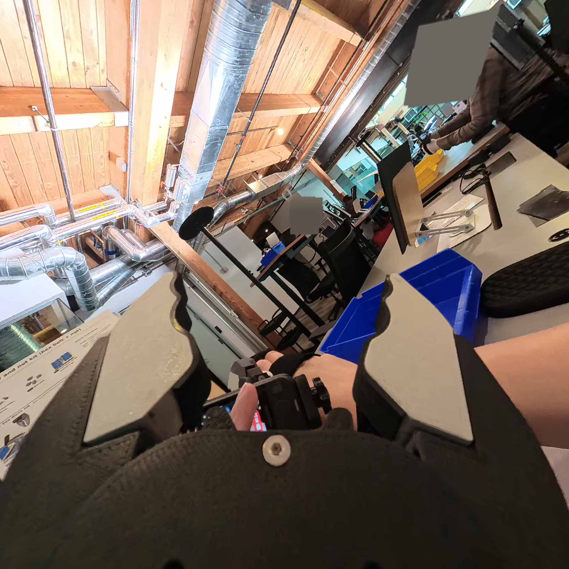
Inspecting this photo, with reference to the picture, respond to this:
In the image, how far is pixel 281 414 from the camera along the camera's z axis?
154 millimetres

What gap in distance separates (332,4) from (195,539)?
555.8 cm

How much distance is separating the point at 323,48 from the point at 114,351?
6068mm

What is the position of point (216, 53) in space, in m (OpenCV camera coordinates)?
(-0.565, -1.910, 1.974)

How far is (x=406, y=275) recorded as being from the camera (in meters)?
0.55

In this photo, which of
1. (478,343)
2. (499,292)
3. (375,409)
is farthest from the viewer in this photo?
(499,292)

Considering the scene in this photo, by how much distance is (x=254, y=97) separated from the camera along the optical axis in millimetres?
3781

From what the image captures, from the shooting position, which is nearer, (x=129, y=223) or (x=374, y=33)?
(x=129, y=223)

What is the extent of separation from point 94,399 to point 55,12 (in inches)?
117.45

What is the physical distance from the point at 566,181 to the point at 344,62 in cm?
602.2

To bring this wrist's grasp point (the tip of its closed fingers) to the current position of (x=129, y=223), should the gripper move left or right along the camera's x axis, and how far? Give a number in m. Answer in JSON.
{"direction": "left", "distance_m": 2.239}

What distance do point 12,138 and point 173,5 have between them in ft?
5.71

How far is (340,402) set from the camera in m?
0.19

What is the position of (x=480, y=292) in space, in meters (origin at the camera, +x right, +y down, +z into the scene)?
(0.358, 0.015, 0.435)

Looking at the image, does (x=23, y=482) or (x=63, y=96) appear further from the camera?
(x=63, y=96)

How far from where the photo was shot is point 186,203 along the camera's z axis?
10.769ft

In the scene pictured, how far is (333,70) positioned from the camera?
4.98m

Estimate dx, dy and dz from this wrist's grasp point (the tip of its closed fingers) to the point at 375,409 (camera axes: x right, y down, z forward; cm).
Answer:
(2.6, 4.5, -7.6)

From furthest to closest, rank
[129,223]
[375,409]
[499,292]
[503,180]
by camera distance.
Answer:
[129,223]
[503,180]
[499,292]
[375,409]

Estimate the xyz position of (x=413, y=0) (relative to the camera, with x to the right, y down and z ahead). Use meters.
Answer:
(2.089, -4.603, 3.872)

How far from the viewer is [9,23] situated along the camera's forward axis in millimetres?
1577

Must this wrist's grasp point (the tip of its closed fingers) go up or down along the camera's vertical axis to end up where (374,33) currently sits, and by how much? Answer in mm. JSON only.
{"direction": "up", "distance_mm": 4541}

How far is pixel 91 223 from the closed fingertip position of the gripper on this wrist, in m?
3.23

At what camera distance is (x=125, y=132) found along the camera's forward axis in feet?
8.24

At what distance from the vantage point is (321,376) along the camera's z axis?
0.724ft

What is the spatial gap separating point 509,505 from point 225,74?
2811 millimetres

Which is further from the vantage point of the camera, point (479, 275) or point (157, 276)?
point (157, 276)
